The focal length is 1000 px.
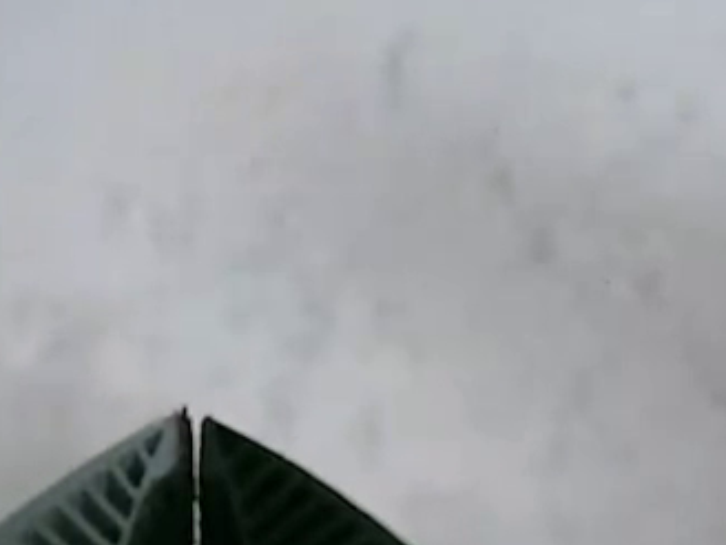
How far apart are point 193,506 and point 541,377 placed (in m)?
0.064

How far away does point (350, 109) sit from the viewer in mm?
185

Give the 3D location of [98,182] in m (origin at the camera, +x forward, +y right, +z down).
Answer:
(0.186, -0.050, -0.017)

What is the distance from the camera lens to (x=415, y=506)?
157mm

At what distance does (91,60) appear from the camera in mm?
198

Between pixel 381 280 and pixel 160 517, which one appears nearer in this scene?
pixel 160 517

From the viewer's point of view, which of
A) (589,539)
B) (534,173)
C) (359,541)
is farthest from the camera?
(534,173)

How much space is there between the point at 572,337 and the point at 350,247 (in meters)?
0.039

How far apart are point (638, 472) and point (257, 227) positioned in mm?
73

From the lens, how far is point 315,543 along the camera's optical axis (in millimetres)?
105

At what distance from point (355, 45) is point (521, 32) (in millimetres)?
30

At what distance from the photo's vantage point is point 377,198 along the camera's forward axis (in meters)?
0.178

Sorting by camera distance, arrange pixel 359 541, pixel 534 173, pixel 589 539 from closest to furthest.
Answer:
pixel 359 541 < pixel 589 539 < pixel 534 173

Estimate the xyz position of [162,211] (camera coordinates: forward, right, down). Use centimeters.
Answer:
(18.2, -3.7, -1.1)

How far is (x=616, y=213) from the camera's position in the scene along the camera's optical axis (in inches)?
6.77

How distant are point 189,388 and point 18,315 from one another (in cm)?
3.6

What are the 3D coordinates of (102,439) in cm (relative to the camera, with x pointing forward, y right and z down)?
(16.6, -4.3, 2.8)

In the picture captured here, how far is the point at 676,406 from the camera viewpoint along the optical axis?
0.522 ft

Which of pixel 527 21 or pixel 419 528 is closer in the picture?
pixel 419 528

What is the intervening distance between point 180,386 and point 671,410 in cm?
7.7

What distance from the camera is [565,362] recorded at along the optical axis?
16.3 cm

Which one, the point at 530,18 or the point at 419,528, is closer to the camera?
the point at 419,528

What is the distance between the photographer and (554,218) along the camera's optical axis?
17.3 centimetres
